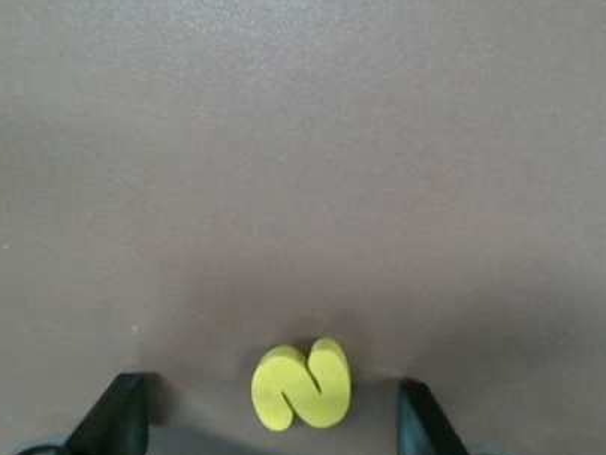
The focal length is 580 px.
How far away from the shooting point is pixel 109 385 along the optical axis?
14.9cm

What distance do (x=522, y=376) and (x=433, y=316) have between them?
2.7 cm

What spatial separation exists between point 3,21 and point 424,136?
11.4 cm

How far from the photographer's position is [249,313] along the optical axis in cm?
15.3

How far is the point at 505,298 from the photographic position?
0.146m

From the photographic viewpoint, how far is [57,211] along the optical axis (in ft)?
0.510

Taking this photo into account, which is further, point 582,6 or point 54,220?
point 54,220

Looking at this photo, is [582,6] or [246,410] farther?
[246,410]

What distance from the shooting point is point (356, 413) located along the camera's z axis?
0.504ft

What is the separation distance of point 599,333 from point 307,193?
3.20 inches

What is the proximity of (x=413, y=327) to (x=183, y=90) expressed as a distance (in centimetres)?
8.5

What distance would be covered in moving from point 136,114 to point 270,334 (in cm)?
6.7

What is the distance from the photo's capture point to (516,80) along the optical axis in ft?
0.457

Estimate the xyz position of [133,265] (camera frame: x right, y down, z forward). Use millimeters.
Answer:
(-45, 10, 155)

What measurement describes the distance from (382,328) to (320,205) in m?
0.035

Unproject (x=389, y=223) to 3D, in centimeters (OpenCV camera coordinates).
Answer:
(2.2, -0.1, 14.7)

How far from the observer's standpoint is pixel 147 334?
0.515 ft

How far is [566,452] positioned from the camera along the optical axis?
0.149 m

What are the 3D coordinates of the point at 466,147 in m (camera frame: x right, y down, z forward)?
(0.041, -0.020, 0.143)

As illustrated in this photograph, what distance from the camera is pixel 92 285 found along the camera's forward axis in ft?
0.515
